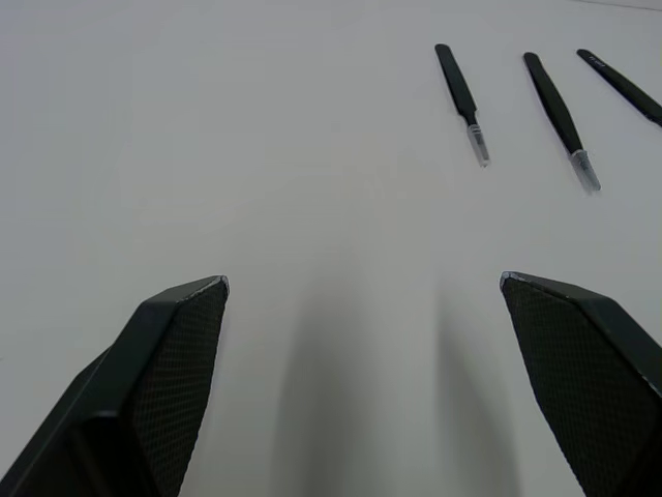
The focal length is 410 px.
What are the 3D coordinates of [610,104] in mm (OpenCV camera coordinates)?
(155, -79, 223)

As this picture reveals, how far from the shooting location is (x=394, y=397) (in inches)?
4.78

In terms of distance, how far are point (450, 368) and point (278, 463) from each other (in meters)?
0.06

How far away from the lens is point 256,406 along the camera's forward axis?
0.12 metres

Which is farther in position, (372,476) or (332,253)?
(332,253)

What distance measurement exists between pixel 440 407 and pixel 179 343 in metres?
0.08

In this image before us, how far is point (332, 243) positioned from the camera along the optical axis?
154 millimetres

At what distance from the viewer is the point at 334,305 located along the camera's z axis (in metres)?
0.14

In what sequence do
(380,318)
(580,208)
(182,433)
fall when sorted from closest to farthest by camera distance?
(182,433) < (380,318) < (580,208)

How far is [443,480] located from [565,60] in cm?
25.4

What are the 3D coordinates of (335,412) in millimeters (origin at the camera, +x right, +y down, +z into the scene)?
(1, 48, 118)

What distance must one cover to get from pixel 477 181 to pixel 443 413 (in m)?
0.10

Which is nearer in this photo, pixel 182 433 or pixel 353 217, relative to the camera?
pixel 182 433

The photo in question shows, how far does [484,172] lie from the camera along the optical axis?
7.25 inches

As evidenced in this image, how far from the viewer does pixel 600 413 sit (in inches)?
2.56

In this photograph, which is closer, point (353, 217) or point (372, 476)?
point (372, 476)

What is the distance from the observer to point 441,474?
0.358 ft

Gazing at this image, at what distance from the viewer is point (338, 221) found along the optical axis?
6.32 inches

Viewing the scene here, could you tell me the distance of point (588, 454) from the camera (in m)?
0.07

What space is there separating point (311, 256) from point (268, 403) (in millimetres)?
54

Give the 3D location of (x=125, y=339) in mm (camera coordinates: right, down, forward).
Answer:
(-33, 15, 65)

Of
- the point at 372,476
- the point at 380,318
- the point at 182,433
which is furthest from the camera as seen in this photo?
the point at 380,318

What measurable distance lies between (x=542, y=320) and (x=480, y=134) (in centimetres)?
14.0
